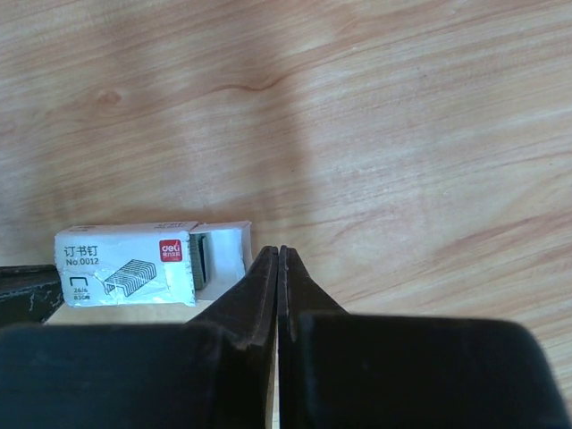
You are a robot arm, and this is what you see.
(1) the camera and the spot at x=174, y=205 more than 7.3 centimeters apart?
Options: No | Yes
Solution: Yes
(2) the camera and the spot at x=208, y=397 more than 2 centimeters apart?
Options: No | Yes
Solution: Yes
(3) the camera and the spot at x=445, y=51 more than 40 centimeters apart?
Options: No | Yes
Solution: No
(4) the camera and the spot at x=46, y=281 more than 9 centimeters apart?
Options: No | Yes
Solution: Yes
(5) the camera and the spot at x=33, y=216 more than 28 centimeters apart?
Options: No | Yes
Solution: No
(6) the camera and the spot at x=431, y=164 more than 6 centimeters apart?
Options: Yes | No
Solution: Yes
